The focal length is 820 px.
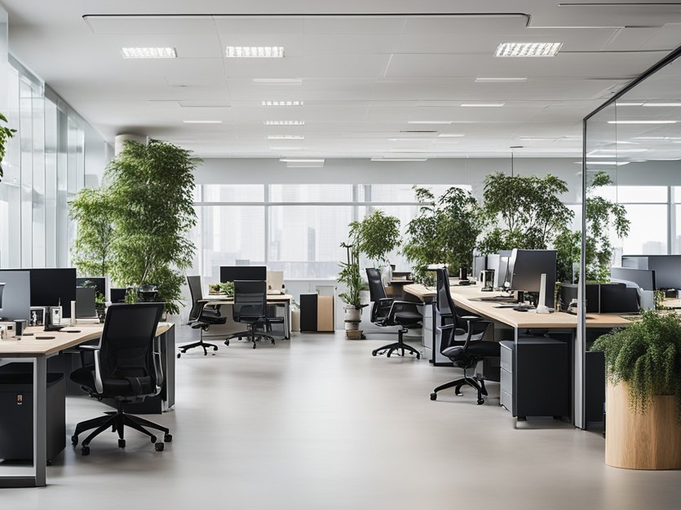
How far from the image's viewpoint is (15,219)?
8.52 m

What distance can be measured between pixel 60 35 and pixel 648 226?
6029 mm

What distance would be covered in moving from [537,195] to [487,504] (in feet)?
24.7

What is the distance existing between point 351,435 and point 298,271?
10875mm

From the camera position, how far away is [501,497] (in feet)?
15.2

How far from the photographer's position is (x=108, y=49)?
8217 millimetres

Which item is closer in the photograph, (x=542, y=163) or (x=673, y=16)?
(x=673, y=16)

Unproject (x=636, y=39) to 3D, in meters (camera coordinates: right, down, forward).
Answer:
(2.79, -2.03, 8.01)

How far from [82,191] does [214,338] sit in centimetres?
414

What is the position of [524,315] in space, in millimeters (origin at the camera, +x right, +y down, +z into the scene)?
(1584, 529, 7187)

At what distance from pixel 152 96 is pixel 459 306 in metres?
4.79

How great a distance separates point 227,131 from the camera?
525 inches

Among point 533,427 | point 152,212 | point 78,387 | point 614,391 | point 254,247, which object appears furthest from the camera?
point 254,247

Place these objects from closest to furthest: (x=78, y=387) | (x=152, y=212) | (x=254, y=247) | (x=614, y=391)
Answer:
1. (x=614, y=391)
2. (x=78, y=387)
3. (x=152, y=212)
4. (x=254, y=247)

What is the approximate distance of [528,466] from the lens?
17.7ft

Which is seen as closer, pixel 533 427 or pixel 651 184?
pixel 533 427

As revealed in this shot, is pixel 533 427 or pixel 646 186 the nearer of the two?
pixel 533 427

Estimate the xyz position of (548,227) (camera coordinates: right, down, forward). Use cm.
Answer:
(291, -38, 1171)

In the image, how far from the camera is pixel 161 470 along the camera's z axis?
5.12 m

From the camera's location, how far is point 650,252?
8.29 m

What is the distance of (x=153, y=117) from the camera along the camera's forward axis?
475 inches

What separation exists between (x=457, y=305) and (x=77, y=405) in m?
4.14

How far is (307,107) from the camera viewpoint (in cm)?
1119
